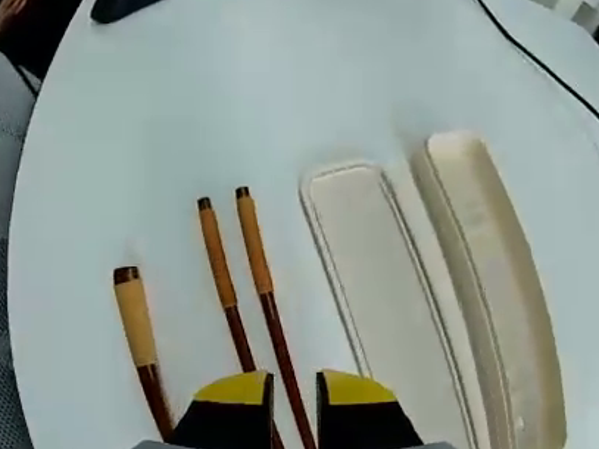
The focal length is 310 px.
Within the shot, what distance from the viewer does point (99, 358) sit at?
0.449ft

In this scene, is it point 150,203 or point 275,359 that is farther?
point 150,203

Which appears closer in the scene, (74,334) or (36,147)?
(74,334)

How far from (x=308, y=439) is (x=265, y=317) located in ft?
0.23

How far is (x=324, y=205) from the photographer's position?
181mm

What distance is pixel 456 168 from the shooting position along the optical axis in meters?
0.18

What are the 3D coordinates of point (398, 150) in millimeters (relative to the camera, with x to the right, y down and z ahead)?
(67, -50, 201)

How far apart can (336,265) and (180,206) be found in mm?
96

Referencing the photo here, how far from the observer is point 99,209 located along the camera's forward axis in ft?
0.55

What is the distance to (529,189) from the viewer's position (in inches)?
8.04

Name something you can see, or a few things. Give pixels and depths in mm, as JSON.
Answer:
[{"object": "empty case tray", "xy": [378, 287], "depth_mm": 165}, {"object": "spoon", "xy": [142, 349], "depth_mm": 137}, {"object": "white table", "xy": [243, 52], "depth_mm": 227}]

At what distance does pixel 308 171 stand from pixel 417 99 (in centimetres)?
11.7

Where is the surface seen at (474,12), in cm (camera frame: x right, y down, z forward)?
(25.1, -30.3, 31.4)

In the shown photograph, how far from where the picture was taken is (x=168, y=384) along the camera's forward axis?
137 millimetres

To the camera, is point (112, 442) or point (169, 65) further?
point (169, 65)

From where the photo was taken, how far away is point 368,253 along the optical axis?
172mm

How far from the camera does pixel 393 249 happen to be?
0.17 meters

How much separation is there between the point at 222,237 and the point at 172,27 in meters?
0.23
